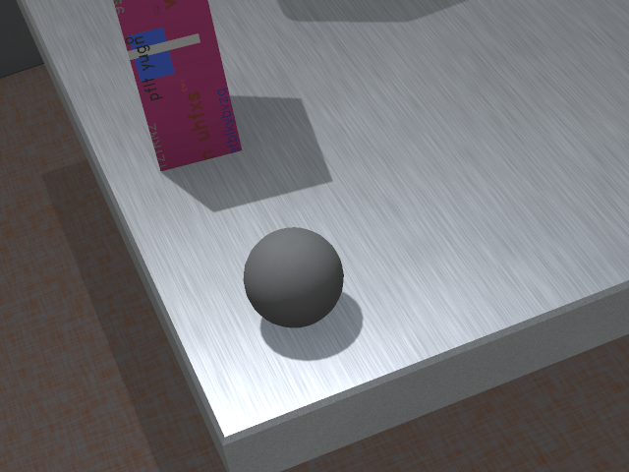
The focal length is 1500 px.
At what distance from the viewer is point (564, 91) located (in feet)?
2.276

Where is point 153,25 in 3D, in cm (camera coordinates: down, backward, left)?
(-9.0, -64.3, 6.9)

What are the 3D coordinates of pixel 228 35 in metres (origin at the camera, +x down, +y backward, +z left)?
(-0.102, -0.770, 0.044)

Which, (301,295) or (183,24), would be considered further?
(183,24)

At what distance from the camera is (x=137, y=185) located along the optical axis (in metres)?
0.689

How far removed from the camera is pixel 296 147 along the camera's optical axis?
69.2 centimetres

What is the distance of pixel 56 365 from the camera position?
5.937 feet

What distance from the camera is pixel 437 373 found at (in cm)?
58.5

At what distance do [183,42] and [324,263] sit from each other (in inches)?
5.20

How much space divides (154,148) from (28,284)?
4.207ft

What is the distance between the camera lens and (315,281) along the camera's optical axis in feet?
1.900

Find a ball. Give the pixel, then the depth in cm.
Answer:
(293, 277), 57.7 cm

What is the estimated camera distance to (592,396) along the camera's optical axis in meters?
1.649

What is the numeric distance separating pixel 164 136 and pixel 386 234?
11.6cm

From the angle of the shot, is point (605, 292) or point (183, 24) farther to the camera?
point (183, 24)

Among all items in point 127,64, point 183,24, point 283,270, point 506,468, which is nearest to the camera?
point 283,270

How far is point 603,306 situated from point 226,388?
153 mm

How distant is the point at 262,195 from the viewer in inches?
26.38
